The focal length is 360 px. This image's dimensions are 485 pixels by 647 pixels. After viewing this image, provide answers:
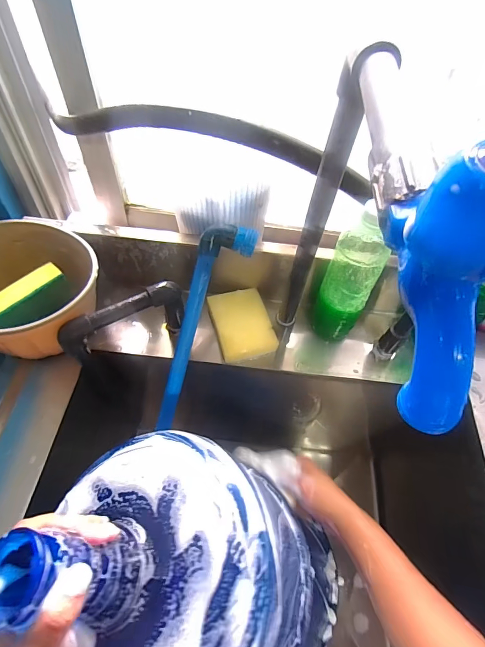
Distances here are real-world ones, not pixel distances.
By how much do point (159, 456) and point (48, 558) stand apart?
13.5 centimetres

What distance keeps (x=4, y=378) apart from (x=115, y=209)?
1.040 feet

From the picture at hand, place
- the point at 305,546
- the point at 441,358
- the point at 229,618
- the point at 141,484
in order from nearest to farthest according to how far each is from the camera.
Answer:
the point at 441,358
the point at 229,618
the point at 141,484
the point at 305,546

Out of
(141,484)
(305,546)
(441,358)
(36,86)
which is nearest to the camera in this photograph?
(441,358)

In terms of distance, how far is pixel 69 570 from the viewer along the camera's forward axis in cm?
23.7

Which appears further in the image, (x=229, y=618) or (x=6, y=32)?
(x=6, y=32)

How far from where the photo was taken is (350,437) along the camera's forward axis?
0.806 meters

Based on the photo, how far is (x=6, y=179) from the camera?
483 mm

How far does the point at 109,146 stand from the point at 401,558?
0.637m

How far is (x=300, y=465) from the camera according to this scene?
1.503 ft

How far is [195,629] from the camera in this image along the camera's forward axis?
26.4cm

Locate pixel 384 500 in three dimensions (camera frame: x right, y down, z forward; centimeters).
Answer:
(28.2, 35.1, 72.0)

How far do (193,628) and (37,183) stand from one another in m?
0.557

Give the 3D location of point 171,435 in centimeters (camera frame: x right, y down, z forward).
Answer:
(-7.6, 12.0, 39.1)

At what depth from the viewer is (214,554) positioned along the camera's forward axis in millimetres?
288

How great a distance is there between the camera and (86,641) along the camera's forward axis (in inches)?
10.78

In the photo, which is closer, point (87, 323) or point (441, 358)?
point (441, 358)

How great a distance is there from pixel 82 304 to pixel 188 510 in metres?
0.267

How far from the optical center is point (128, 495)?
338 millimetres

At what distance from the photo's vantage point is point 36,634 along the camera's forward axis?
0.218 m

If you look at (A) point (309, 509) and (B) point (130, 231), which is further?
(B) point (130, 231)

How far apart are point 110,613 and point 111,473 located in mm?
112

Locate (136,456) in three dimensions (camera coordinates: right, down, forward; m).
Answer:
(-0.106, 0.133, 0.363)
